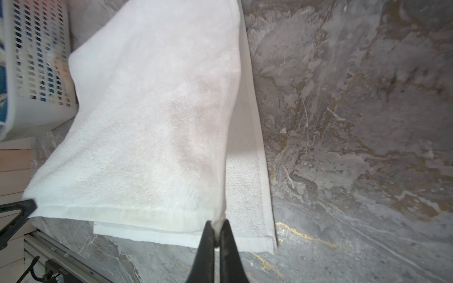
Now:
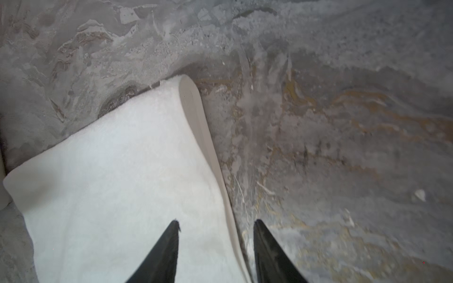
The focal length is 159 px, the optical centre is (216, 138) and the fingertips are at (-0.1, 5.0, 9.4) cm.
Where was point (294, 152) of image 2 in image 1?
[379, 79]
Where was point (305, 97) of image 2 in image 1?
[410, 19]
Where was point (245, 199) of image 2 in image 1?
[310, 123]
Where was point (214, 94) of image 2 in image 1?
[297, 16]
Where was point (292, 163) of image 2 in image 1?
[374, 89]
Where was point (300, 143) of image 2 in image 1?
[390, 70]
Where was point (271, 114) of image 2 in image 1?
[362, 38]
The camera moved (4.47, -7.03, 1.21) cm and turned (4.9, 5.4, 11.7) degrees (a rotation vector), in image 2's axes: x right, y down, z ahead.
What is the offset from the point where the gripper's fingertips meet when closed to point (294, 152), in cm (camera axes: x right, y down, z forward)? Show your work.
Match in image 1: (379, 79)
Lens distortion: small
Without the rotation = (379, 79) rotated by (-4.9, -5.4, -11.7) degrees = (335, 71)
Disparity in y = 71 − 152 = -81 px
Pixels from centre = 71 − 138 = -67 px
Depth = (focal length × move down − pixels from centre × move ahead) ÷ disparity = (159 × (-7.03) − (-67) × 1.21) ÷ (-81) = (-1117.77 − (-81.07)) ÷ (-81) = -1036.7 ÷ (-81) = 12.8 cm
Right of the camera = (x − centre x) × depth ÷ focal length = (294 − 216) × 12.8 ÷ 159 = 6.3 cm
Down from the camera = (y − centre y) × depth ÷ focal length = (152 − 138) × 12.8 ÷ 159 = 1.1 cm
Offset = (right, down, depth) − fingertips = (6.3, 1.1, 12.8) − (-0.1, 5.0, 9.4) = (6.4, -3.9, 3.4) cm
Between the fingers? no
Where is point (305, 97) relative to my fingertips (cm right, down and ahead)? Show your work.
Match in image 1: (410, 19)
Lens distortion: small
Without the rotation = (410, 19) rotated by (-4.9, -5.4, -11.7) degrees = (345, 19)
Disparity in y = 19 − 97 = -78 px
Pixels from centre = 19 − 138 = -119 px
Depth = (focal length × move down − pixels from centre × move ahead) ÷ disparity = (159 × (-7.03) − (-119) × 1.21) ÷ (-78) = (-1117.77 − (-143.99)) ÷ (-78) = -973.78 ÷ (-78) = 12.5 cm
Right of the camera ≈ 7.1 cm
Down from the camera ≈ -3.1 cm
Offset = (right, down, depth) − fingertips = (7.1, -3.1, 12.5) − (-0.1, 5.0, 9.4) = (7.2, -8.1, 3.1) cm
Between the fingers? no
